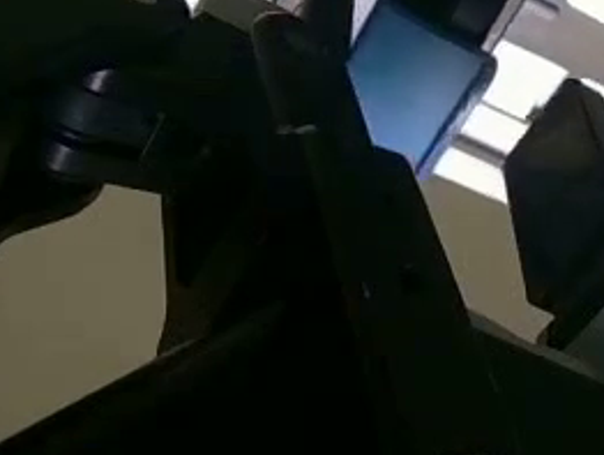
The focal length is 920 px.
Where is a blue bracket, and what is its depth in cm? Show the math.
Location: (416, 86)
Edges: (355, 46), (459, 118)
Size in the image = √((459 − 355)² + (118 − 46)²) = 126 px
True size ≈ 2.0 cm
Depth = focal length × true size / size in the image = 920 × 2.0 / 126 = 14.6 cm
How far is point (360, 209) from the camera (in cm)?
9.0
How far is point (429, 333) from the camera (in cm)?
7.9
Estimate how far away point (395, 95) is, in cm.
14.1
